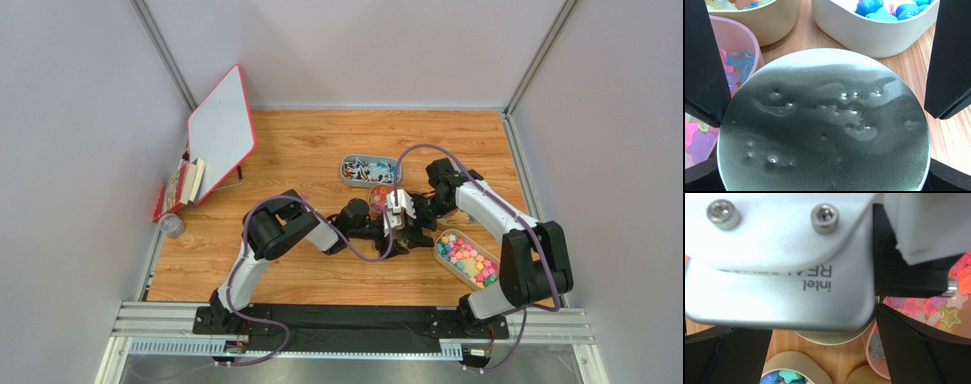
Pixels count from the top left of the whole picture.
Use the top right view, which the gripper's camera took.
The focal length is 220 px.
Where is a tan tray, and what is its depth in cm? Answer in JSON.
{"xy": [774, 24], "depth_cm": 17.4}
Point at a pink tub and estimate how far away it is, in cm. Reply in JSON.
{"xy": [735, 36], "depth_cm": 15.8}
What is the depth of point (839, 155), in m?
0.077
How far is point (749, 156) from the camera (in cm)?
7.6
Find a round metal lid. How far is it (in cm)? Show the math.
Pixel: (824, 143)
Endpoints: (718, 138), (929, 138)
Apparent span = 929 - 718 = 211 px
Actual span ≈ 7.7 cm
Depth = focal length * actual span / apparent span = 220 * 7.7 / 211 = 8.0 cm
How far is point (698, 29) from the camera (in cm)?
7.3
